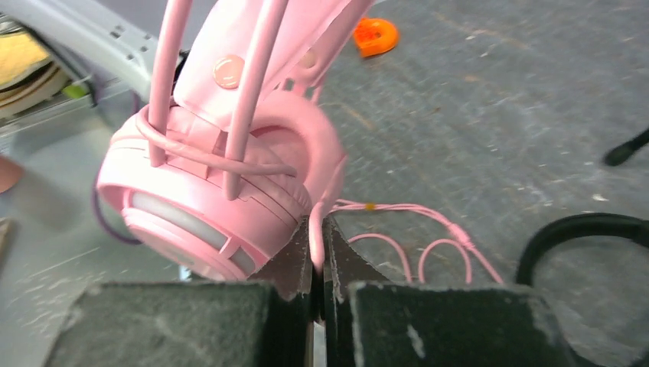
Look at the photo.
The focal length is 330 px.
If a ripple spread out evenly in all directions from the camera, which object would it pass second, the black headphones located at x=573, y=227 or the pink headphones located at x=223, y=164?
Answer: the black headphones
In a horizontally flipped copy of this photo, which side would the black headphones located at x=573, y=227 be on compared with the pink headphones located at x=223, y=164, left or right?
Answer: left
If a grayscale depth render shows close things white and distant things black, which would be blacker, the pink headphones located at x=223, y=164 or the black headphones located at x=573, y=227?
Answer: the black headphones
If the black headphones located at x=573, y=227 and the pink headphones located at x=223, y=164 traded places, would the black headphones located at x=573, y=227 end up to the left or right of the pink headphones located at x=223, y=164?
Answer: left
